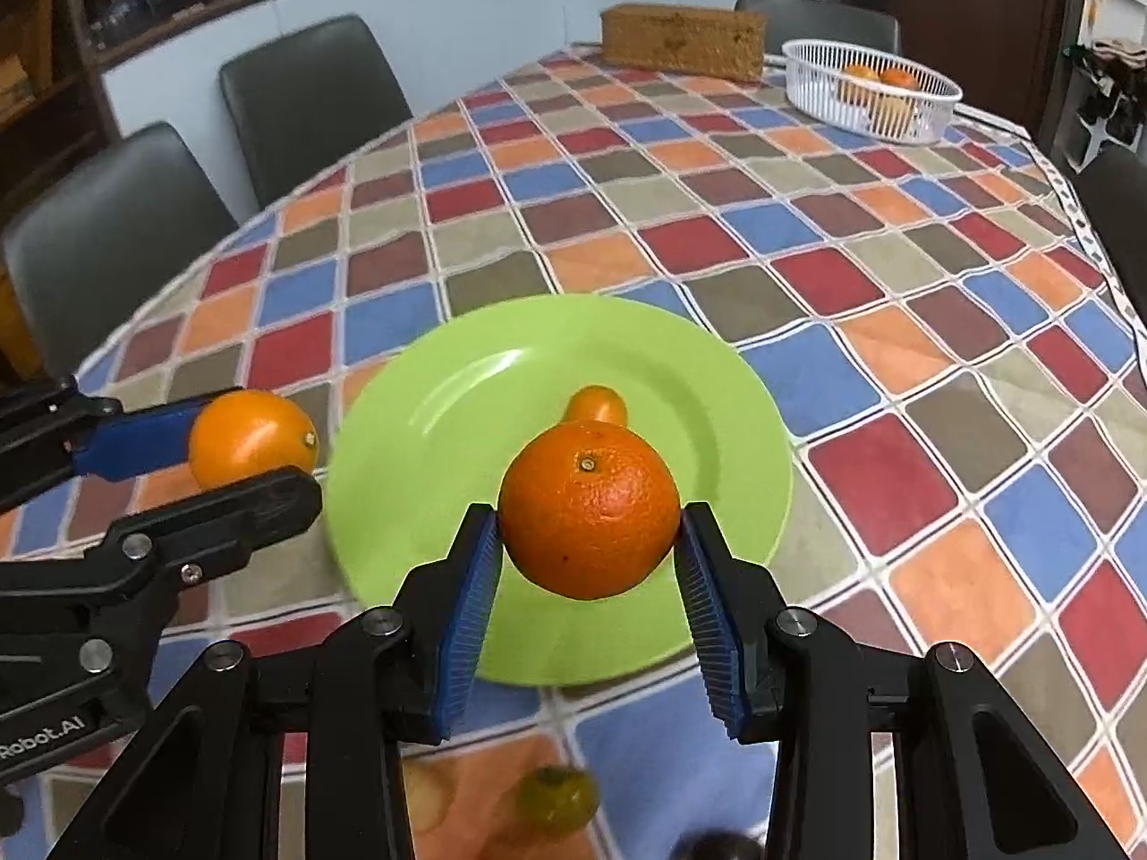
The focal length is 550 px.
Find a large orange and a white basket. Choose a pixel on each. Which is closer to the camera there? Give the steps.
Large orange: at (587, 505), depth ~ 10.5 cm
White basket: at (875, 109), depth ~ 56.8 cm
Depths: 10.5 < 56.8
Closer to the camera: large orange
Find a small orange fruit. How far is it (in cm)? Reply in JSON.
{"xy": [244, 432], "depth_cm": 11.4}
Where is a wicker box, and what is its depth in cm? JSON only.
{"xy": [696, 40], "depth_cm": 71.7}
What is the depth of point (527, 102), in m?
0.68
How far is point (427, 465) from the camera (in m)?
0.27
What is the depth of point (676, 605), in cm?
19.8
